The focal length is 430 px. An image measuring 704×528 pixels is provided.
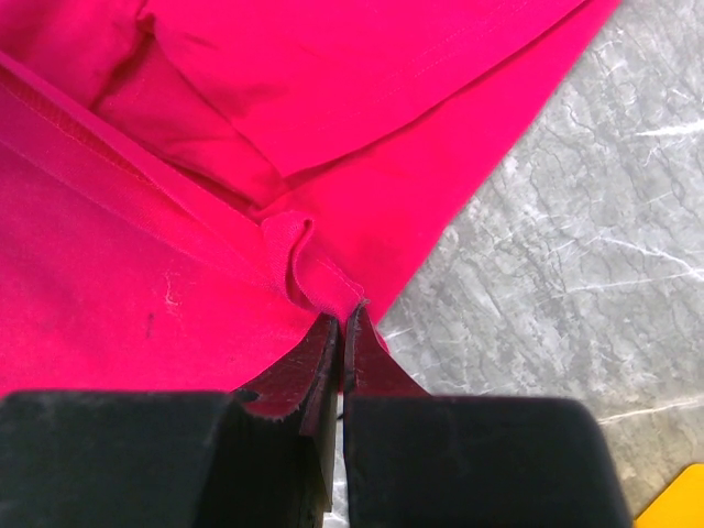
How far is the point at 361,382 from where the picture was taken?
0.271ft

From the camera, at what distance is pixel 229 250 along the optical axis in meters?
0.18

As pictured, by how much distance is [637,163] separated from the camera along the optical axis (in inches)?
8.37

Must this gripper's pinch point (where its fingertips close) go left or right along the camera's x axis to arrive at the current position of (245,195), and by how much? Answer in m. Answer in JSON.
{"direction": "left", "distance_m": 0.045}

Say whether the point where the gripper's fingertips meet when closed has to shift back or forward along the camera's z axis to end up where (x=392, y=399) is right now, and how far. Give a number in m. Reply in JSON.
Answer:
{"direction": "back", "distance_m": 0.116}

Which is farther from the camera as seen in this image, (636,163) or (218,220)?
(636,163)

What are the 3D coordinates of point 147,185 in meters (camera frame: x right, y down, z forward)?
(-0.089, -0.032, 0.180)

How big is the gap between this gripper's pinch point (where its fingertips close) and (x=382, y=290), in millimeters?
61

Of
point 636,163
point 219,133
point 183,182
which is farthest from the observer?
point 636,163

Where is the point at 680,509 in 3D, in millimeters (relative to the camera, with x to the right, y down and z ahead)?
(170, 132, 228)

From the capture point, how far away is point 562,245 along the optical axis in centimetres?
21.7

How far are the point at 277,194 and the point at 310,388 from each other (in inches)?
5.12

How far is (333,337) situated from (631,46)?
204mm

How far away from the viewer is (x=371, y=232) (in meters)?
0.20

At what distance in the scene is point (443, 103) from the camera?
0.642ft

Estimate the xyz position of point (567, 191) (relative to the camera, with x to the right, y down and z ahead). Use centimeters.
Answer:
(10.2, -3.5, 21.3)

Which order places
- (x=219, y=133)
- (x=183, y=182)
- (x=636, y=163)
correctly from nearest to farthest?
(x=183, y=182)
(x=219, y=133)
(x=636, y=163)

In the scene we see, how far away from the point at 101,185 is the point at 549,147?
0.667 feet

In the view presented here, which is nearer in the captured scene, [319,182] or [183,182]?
[183,182]

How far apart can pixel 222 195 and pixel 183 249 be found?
0.098 feet

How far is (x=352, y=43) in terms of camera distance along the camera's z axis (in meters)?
0.19

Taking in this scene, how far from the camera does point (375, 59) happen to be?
0.621 feet

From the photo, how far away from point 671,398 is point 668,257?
80 millimetres

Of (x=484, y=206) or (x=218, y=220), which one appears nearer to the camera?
(x=218, y=220)

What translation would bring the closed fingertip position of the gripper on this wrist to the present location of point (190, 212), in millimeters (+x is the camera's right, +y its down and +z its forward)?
(-62, -38, 23)

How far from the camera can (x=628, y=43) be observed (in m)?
0.20

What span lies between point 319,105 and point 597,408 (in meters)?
0.21
